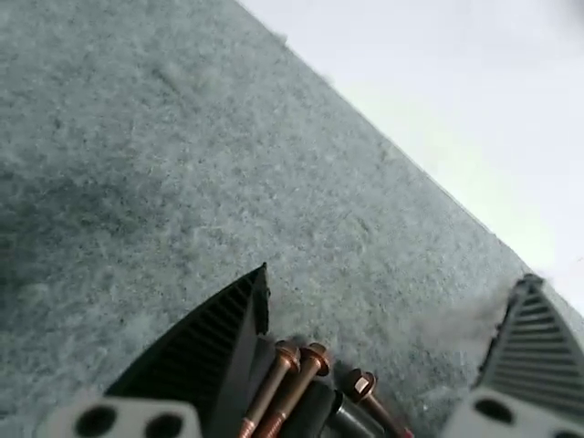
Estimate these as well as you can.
> How far from the camera would you say the spot at pixel (480, 334) is? Roughly is fine.
About 37 cm
> For this image, determine the depth of the spot at pixel (435, 60). Roughly is fine.
About 40 cm
> Is the spot at pixel (407, 127) nearer the camera than the spot at pixel (16, 42) is? Answer yes or no.
No
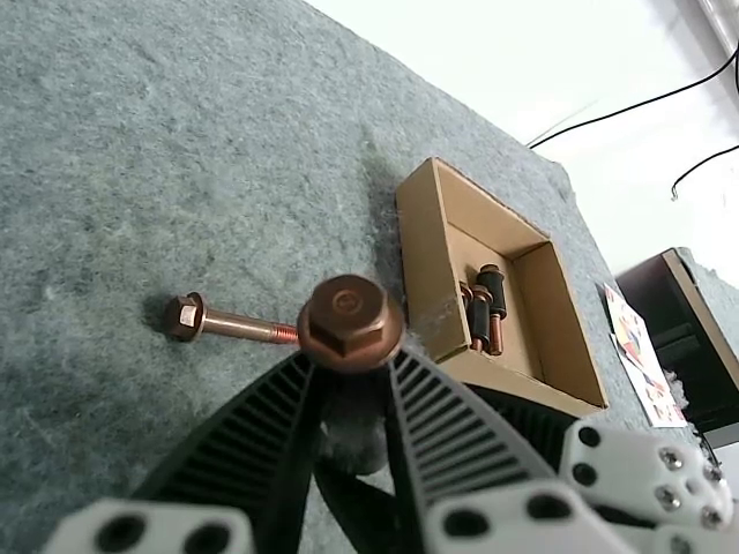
> How far from the camera would you say the spot at pixel (719, 122) is? Roughly is fine.
About 73 cm
> For this image, determine the depth of the spot at pixel (540, 262). Roughly is fine.
About 43 cm
> Is the spot at pixel (249, 110) nearer the camera than the spot at pixel (642, 379) is? Answer yes or no.
Yes
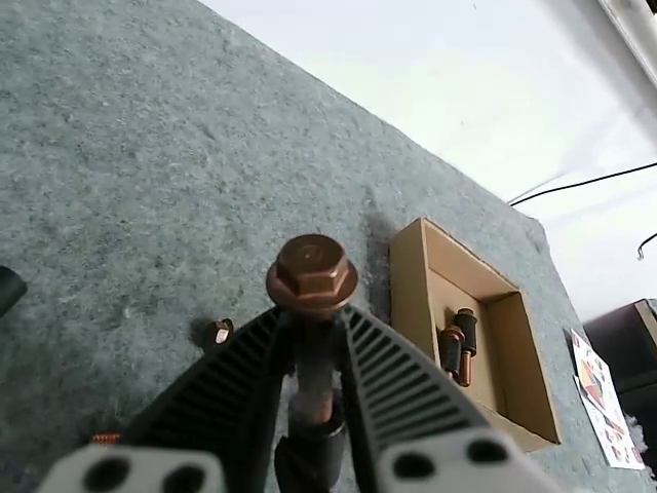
> How far from the camera would you say the spot at pixel (332, 253) is? Roughly is fine.
About 11 cm
> For this image, determine the depth of the spot at pixel (567, 319). Roughly is fine.
About 62 cm
> Is the spot at pixel (88, 294) nearer the camera than the spot at pixel (647, 71) is? Answer yes or no.
Yes
